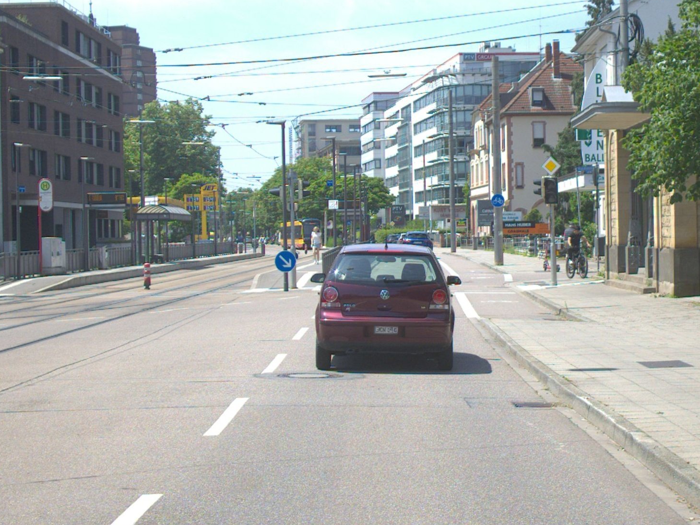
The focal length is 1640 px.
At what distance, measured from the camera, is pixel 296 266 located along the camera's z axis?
4551 centimetres

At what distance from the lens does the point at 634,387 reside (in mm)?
15900

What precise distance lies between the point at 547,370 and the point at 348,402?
389cm

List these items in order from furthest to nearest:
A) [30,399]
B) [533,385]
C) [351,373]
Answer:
[351,373]
[533,385]
[30,399]

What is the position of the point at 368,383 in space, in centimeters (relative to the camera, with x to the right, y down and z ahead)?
(20, 128, 1747)

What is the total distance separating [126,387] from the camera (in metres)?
17.1

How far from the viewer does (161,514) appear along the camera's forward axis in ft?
29.6

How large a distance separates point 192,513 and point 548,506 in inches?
80.0

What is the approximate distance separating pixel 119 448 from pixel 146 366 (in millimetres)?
7719

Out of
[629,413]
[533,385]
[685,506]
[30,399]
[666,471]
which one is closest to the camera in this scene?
[685,506]

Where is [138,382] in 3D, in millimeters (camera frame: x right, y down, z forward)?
(-2268, 1282, 17739)

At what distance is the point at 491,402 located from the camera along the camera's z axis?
15771 millimetres

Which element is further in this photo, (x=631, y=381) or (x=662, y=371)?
(x=662, y=371)

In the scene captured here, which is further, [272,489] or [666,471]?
[666,471]

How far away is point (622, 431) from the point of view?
1298 centimetres

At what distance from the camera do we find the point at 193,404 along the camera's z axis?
15348 mm

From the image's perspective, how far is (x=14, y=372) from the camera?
64.9ft

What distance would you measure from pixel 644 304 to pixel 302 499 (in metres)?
24.3

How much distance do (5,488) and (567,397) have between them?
7330 mm

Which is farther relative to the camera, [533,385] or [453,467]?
[533,385]

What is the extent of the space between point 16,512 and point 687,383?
845 cm

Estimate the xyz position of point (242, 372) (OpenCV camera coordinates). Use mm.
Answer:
(-1223, 1243, 18783)

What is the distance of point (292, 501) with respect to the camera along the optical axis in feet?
31.4
